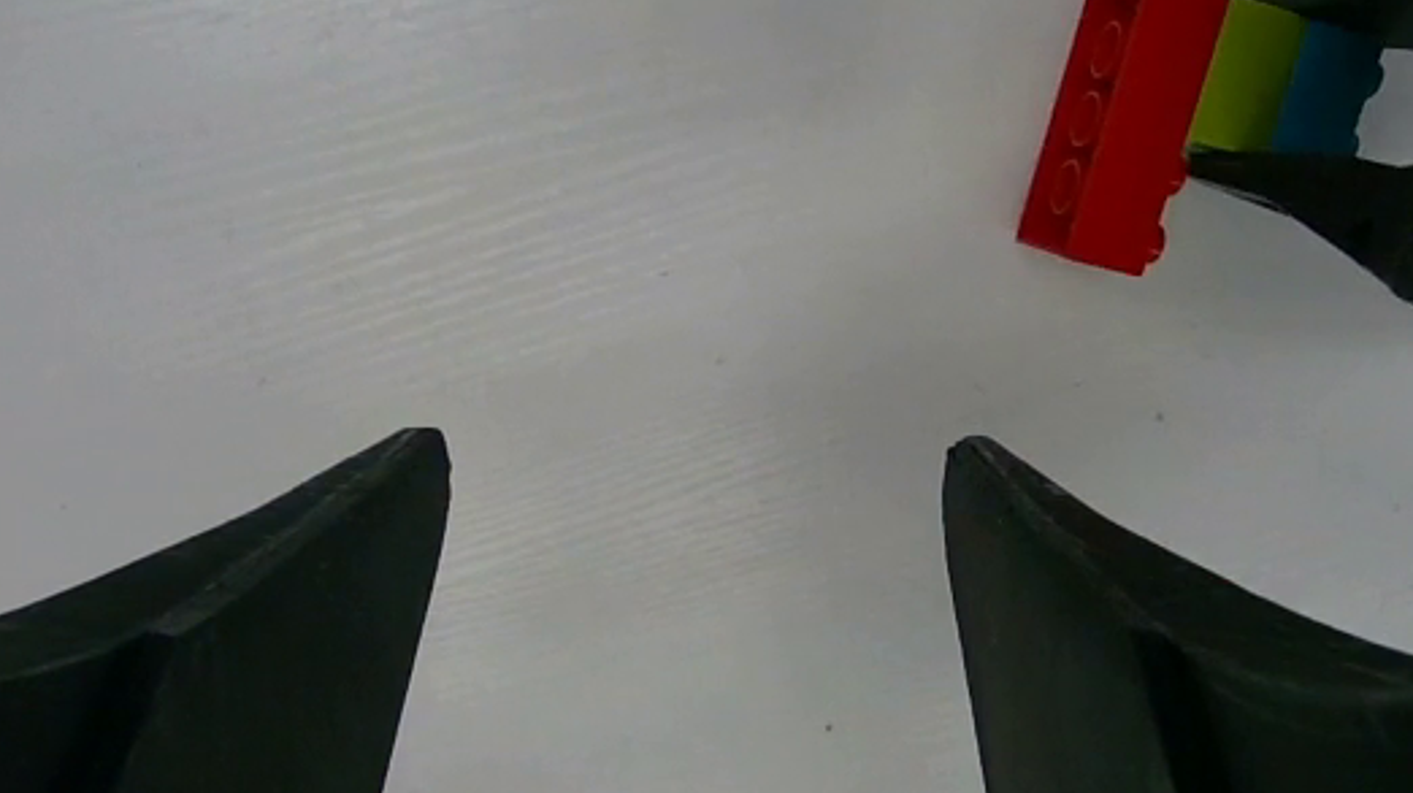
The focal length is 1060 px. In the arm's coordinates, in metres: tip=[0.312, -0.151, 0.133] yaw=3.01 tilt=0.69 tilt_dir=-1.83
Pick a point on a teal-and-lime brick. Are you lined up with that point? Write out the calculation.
Teal-and-lime brick: pixel (1257, 50)
Spot straight below the gripper: (653, 310)
Gap right in the image ≈ 0.129 m
Gap up in the image ≈ 0.062 m
Image right, in the arm's axes = (cos(yaw), sin(yaw)) = (cos(3.01), sin(3.01)) = (-0.991, 0.131)
Image up, in the arm's axes = (-sin(yaw), cos(yaw)) = (-0.131, -0.991)
Move = gap right · image right + gap up · image up = 0.129 · (-0.991, 0.131) + 0.062 · (-0.131, -0.991) = (-0.136, -0.045) m
Goal = tip + move = (0.312, -0.151) + (-0.136, -0.045) = (0.176, -0.196) m
Distance to move = √((-0.136)² + (-0.045)²) = 0.143 m
Lined up (within 0.02 m)? 0.143 ≥ 0.02, so no
